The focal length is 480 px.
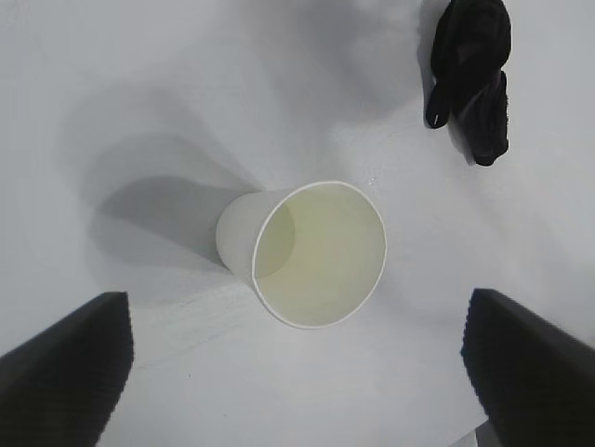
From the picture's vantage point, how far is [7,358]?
8.7 cm

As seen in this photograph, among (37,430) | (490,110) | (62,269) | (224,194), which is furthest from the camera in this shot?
(490,110)

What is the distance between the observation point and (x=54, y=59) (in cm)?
22.3

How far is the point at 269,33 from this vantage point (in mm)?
277

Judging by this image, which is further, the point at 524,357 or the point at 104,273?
the point at 104,273

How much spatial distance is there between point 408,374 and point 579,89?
0.924ft

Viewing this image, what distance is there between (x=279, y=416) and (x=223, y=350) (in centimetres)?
6.0

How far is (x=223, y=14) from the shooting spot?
0.263 m

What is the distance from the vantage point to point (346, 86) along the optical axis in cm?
30.4

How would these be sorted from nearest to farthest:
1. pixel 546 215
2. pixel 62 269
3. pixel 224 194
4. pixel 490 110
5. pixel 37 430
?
pixel 37 430
pixel 62 269
pixel 224 194
pixel 490 110
pixel 546 215

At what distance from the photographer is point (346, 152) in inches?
12.12

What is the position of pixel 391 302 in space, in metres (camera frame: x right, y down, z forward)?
(0.062, 0.064, 0.338)

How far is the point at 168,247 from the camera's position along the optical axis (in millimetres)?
256

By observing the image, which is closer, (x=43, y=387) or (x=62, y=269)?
(x=43, y=387)

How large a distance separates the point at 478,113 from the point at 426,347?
174 millimetres

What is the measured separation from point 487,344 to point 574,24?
393mm

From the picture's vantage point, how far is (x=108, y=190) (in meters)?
0.239

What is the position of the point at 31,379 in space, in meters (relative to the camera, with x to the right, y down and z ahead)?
(-0.045, 0.028, 0.081)

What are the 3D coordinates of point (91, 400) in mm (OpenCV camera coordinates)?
(-45, 40, 102)

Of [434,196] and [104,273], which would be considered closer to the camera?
[104,273]

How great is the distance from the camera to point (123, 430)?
249 mm

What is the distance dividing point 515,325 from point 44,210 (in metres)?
0.208

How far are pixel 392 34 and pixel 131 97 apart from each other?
0.174 m
